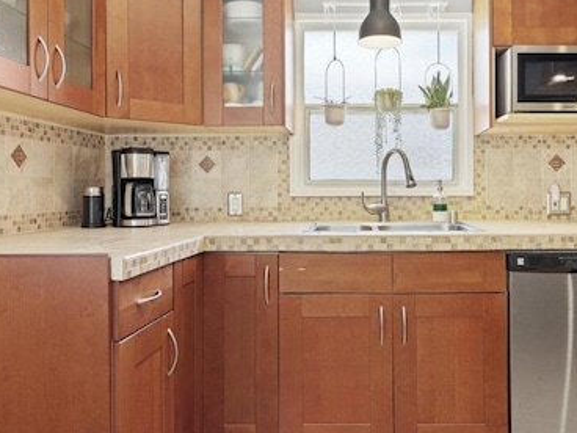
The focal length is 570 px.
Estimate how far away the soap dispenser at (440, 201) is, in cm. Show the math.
Opposite edges: (439, 179), (443, 223)
Physical size: about 21.5 cm
Size in the image = sqrt((443 - 439)^2 + (223 - 179)^2) = 44 px
Distance from the camera = focal length * physical size / size in the image = 570 * 21.5 / 44 = 278.5 cm
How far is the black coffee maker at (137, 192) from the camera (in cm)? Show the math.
Opposite edges: (132, 147), (134, 226)
Physical size: about 35.3 cm
Size in the image = sqrt((134 - 132)^2 + (226 - 147)^2) = 79 px
Distance from the camera = focal length * physical size / size in the image = 570 * 35.3 / 79 = 254.7 cm
